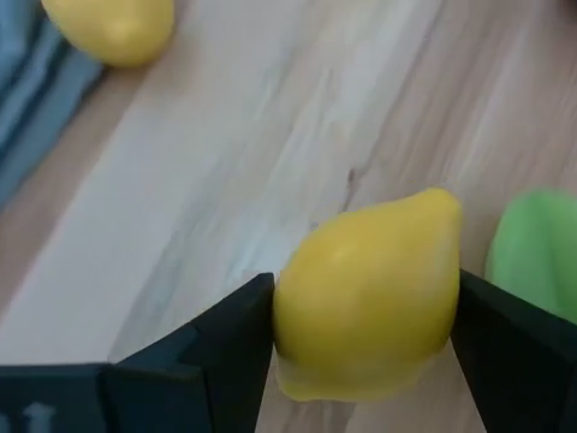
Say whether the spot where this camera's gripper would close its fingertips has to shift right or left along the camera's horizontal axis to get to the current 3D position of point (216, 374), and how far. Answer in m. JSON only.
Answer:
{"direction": "left", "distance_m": 0.031}

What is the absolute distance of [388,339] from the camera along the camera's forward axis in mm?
81

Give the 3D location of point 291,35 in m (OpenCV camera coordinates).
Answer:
(0.002, -0.076, 0.164)

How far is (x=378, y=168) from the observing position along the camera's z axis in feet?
0.48

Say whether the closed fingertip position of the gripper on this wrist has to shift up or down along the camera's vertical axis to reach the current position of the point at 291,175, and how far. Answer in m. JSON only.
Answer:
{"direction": "up", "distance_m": 0.036}

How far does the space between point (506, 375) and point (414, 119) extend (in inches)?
4.12

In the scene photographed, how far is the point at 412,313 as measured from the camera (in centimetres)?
8.1

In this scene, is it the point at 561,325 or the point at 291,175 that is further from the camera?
the point at 291,175

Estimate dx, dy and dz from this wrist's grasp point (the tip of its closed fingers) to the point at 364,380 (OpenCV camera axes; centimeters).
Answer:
(-0.3, 1.6, -2.3)

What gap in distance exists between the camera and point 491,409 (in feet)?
0.25

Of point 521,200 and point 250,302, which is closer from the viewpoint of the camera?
point 250,302

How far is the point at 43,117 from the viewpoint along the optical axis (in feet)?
0.54

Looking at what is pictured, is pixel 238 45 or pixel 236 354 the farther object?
pixel 238 45

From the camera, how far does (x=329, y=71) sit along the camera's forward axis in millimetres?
158

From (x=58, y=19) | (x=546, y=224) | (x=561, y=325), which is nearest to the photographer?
(x=561, y=325)

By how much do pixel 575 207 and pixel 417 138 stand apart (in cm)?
6.0

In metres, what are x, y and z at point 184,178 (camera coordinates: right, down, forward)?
(-0.040, -0.015, 0.157)

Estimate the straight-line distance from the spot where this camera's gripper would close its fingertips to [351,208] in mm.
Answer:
44

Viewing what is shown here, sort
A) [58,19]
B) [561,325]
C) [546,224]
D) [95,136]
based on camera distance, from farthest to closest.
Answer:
[95,136] → [58,19] → [546,224] → [561,325]

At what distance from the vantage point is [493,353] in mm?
75

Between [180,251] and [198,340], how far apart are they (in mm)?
87

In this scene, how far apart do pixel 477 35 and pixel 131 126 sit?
0.481 ft

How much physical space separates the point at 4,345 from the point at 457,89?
0.20m

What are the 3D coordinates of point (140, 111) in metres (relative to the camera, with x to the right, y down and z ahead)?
(-0.061, -0.043, 0.166)

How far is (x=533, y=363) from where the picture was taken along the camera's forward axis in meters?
0.06

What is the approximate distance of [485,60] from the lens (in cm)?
15.0

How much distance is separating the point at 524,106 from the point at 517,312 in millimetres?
106
